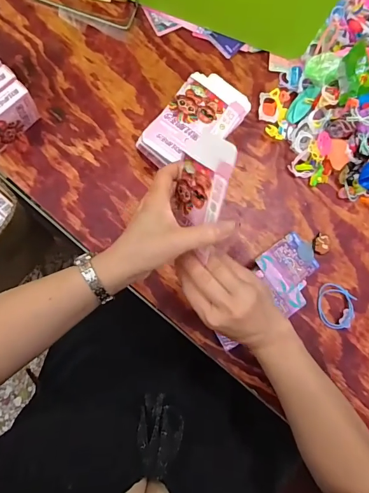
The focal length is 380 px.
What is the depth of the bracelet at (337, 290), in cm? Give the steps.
Endpoints: (335, 283), (335, 330)
Actual size ≈ 6.5 cm
Size in the image = 330 - 283 = 47 px
Distance from the camera = focal length × actual size / size in the image = 380 × 6.5 / 47 = 52.6 cm
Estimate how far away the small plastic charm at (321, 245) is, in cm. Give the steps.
Endpoints: (320, 233), (320, 255)
Actual size ≈ 3.2 cm
Size in the image = 255 - 233 = 22 px
Distance from the camera = focal length × actual size / size in the image = 380 × 3.2 / 22 = 55.3 cm
